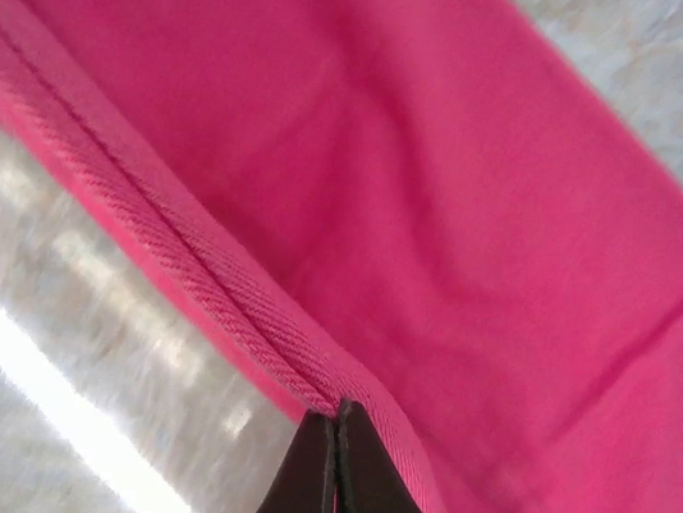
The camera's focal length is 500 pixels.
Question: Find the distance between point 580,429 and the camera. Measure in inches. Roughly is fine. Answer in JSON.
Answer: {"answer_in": 12}

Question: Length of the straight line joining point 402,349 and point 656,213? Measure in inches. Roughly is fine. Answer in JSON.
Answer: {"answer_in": 7}

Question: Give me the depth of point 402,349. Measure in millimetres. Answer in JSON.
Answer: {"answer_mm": 292}

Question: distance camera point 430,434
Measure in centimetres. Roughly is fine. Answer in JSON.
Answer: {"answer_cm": 29}

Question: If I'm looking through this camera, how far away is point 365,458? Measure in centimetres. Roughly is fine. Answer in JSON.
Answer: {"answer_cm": 7}

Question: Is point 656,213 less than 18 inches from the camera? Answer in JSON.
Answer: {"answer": true}

